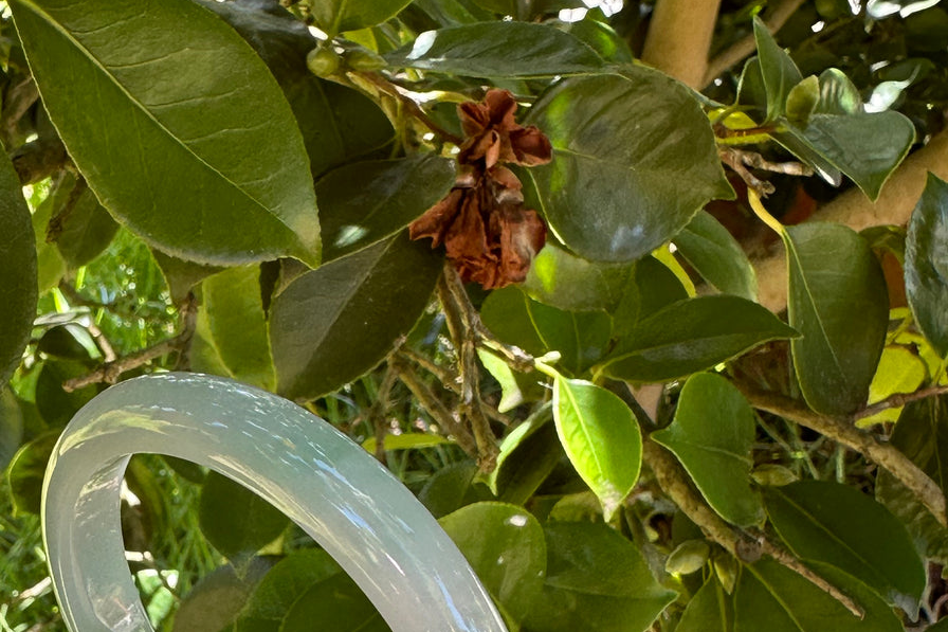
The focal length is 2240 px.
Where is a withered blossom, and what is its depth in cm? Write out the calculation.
Pixel: (490, 197)
Endpoints: (479, 286), (504, 87)
Span in pixels = √((504 - 479)² + (286 - 87)²) = 201 px
True span ≈ 5.1 cm
Distance = focal length · true span / span in pixels = 2240 · 5.1 / 201 = 56.8 cm
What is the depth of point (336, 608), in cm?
58.4
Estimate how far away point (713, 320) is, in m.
0.593
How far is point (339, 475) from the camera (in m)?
0.464
